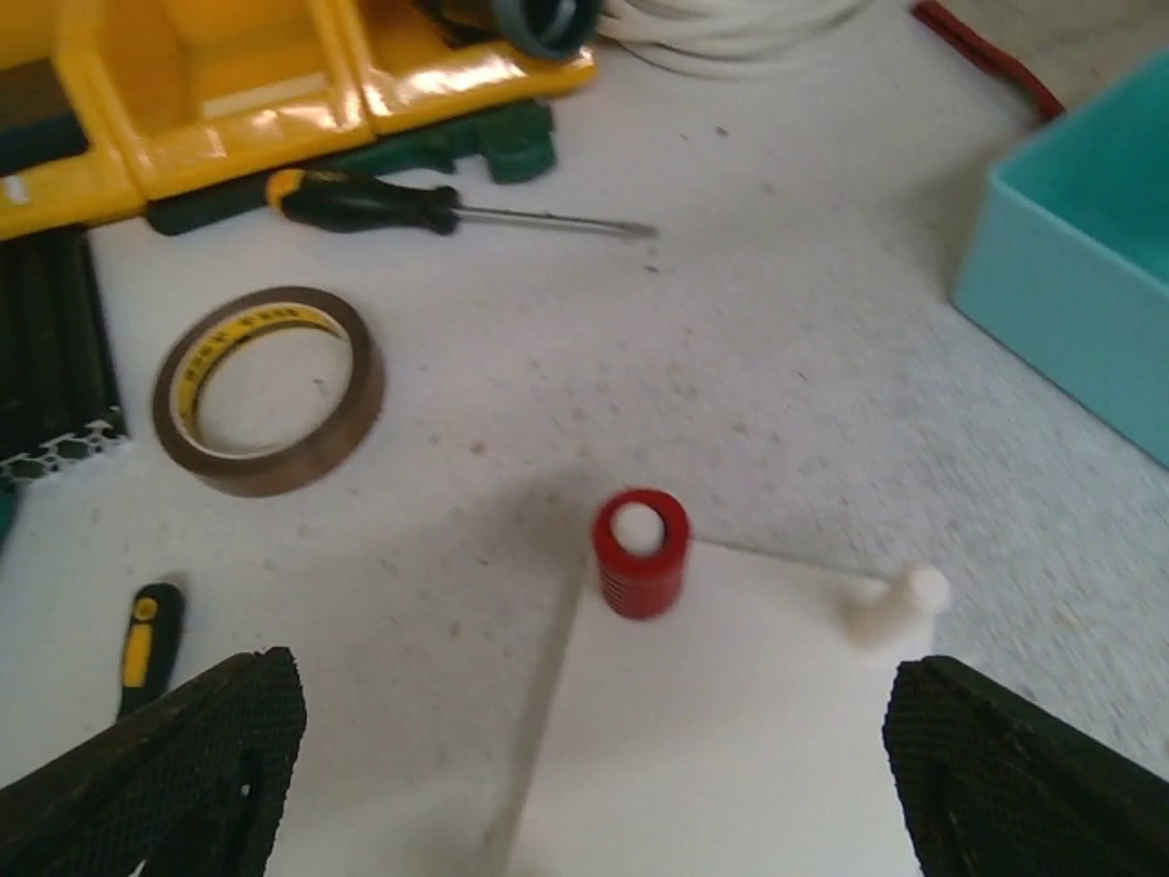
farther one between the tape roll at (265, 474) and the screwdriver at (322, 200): the screwdriver
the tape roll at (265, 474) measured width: 98 millimetres
